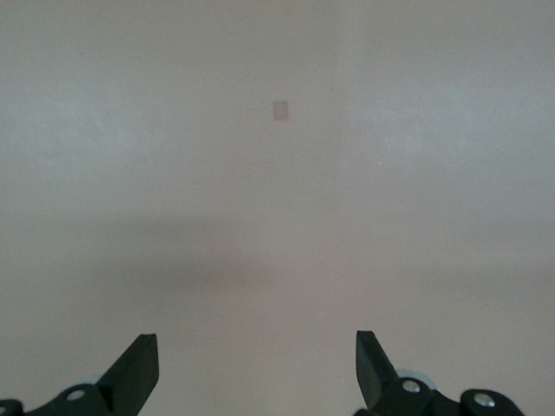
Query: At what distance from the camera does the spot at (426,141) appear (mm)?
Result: 522 mm
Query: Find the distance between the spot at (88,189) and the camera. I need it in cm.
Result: 54.9 cm
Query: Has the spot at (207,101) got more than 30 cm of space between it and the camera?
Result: Yep
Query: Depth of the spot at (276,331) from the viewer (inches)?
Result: 22.5 in
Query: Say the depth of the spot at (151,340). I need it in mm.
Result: 144 mm
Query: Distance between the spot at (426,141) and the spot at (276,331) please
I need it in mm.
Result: 395 mm
